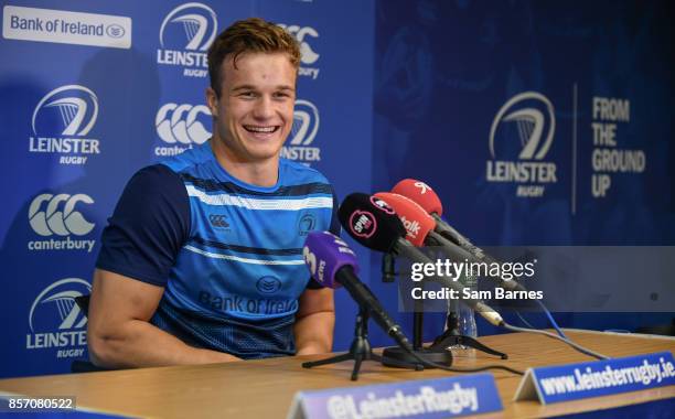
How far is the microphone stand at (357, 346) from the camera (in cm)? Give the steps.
Opposite edges: (366, 308), (306, 368)
Actual size across the line of sight ≈ 12.2 cm
Size in pixels = √((366 - 306)² + (368 - 308)²) = 85 px
Focal length ≈ 3250 px
Depth = focal length × actual size / size in pixels = 3250 × 12.2 / 85 = 466.5 cm
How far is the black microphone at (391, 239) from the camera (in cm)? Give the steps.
Opposite edges: (362, 192), (496, 325)
Actual size across the line of sight ≈ 27.3 cm
Size in pixels = √((496 - 362)² + (325 - 192)²) = 189 px
Depth = focal length × actual size / size in pixels = 3250 × 27.3 / 189 = 469.4 cm
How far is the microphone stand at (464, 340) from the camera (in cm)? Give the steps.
Opposite edges: (429, 346), (507, 357)
Actual size across the line of sight ≈ 12.0 cm
Size in pixels = √((507 - 429)² + (357 - 346)²) = 79 px
Depth = focal length × actual size / size in pixels = 3250 × 12.0 / 79 = 493.7 cm
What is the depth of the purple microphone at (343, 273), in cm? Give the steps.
Opposite edges: (331, 232), (403, 348)
Actual size across the line of sight ≈ 19.5 cm
Size in pixels = √((403 - 331)² + (348 - 232)²) = 137 px
Depth = focal length × actual size / size in pixels = 3250 × 19.5 / 137 = 462.6 cm
